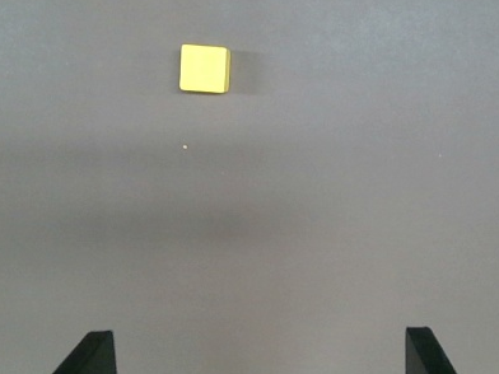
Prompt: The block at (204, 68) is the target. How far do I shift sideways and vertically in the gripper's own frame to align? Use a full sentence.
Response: Aligning the claw with the block at (204, 68) in the tool frame takes 3.3 inches to the left and 4.5 inches up.

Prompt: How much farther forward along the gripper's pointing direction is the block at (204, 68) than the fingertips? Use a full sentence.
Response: Along the gripper's pointing direction, the block at (204, 68) lies ahead of the fingertips by 15.6 inches.

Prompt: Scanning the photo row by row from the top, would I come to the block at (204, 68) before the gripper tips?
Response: Yes.

